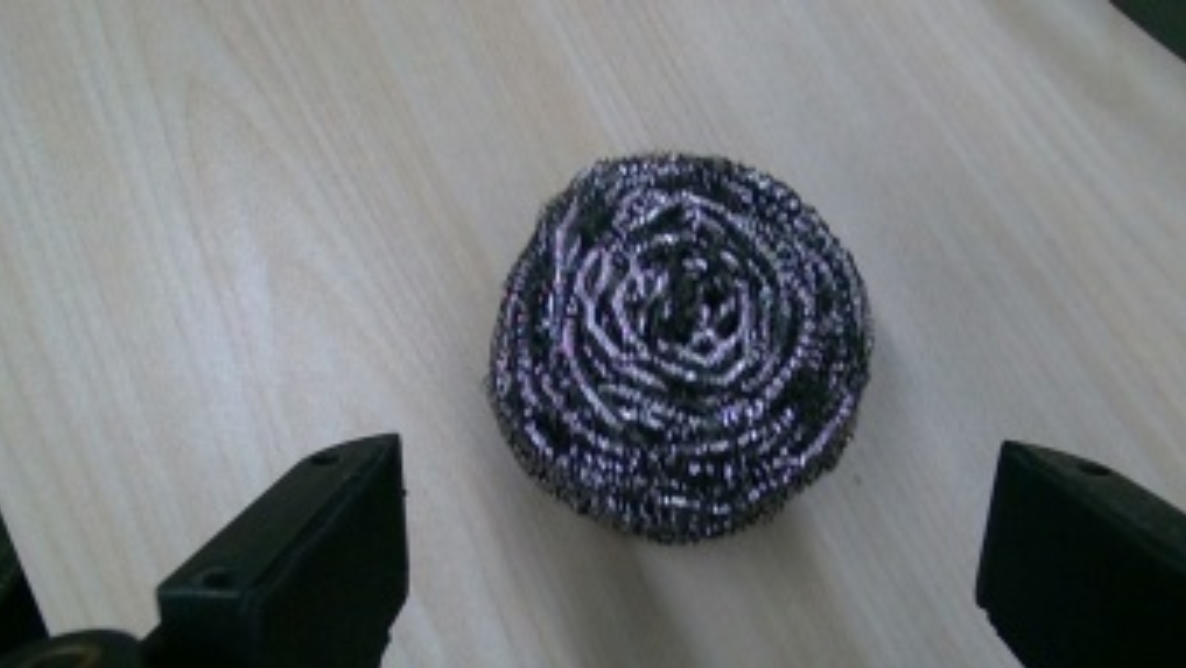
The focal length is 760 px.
<question>Tell me how wide the round steel scourer is.
1) 5.4 centimetres 2) 2.6 centimetres</question>
<answer>1) 5.4 centimetres</answer>
